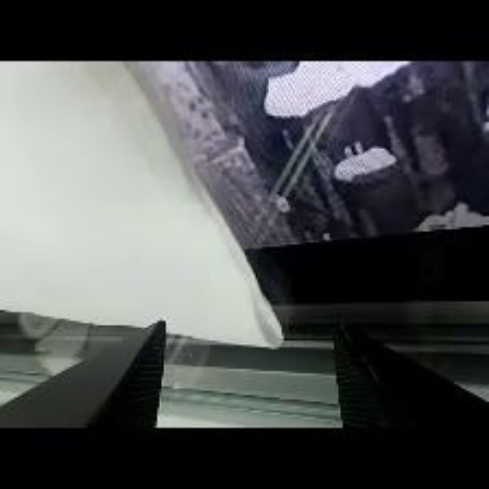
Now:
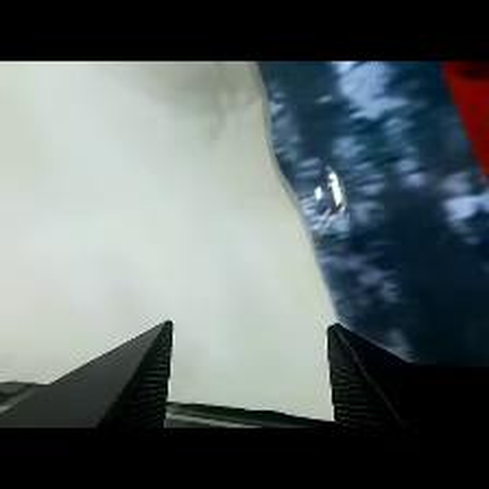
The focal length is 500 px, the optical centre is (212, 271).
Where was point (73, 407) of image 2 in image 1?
on the gripper
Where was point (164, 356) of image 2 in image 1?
on the gripper
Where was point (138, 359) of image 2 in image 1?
on the gripper
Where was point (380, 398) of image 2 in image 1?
on the gripper
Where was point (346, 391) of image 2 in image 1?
on the gripper
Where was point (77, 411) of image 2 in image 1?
on the gripper
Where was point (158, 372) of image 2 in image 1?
on the gripper
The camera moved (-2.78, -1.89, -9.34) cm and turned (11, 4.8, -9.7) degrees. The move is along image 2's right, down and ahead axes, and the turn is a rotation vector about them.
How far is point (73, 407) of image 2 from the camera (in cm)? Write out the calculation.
Same point in image 1: it moves with the camera, so can't triangulate
Estimated depth ≈ 10.9 cm
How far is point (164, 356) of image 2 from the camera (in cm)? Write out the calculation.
Same point in image 1: it moves with the camera, so can't triangulate
Estimated depth ≈ 15.3 cm
